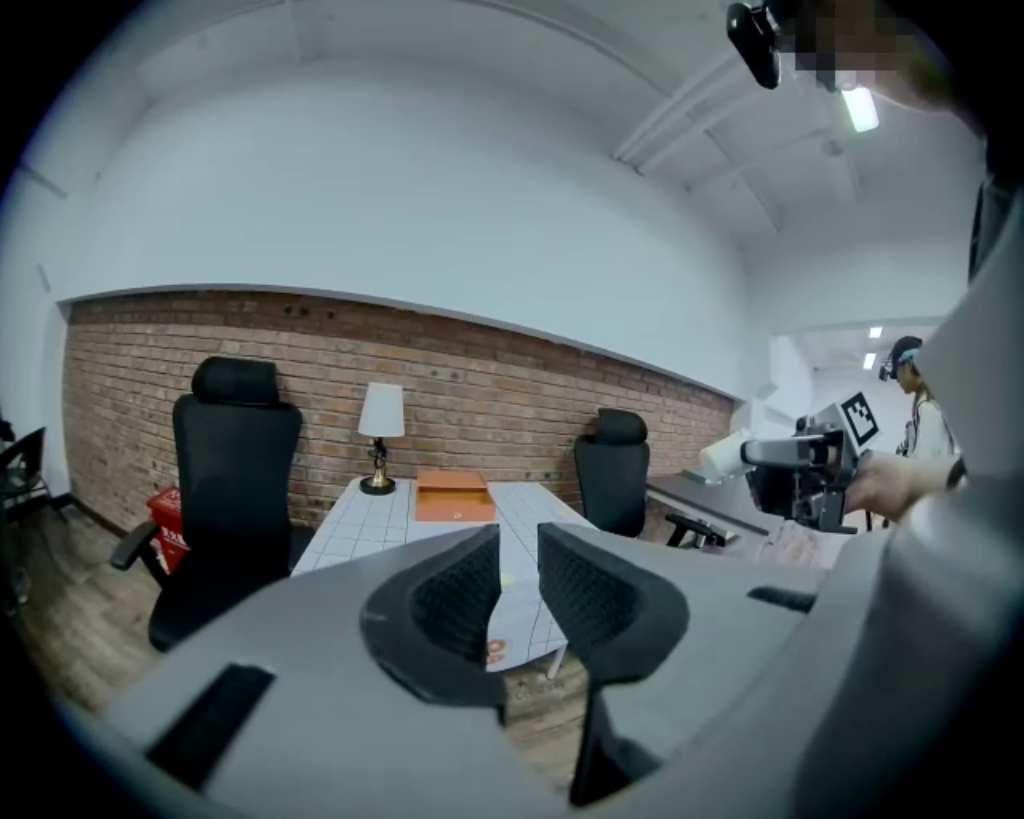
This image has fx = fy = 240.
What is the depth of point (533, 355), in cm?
111.2
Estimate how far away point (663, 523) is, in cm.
159.4
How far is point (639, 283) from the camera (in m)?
1.151
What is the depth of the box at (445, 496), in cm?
82.4
